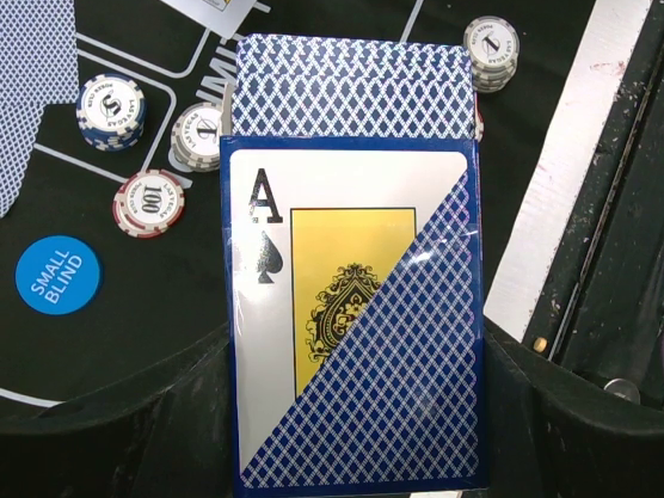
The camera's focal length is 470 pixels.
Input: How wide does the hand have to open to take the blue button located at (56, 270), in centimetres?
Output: Maybe 5.0 cm.
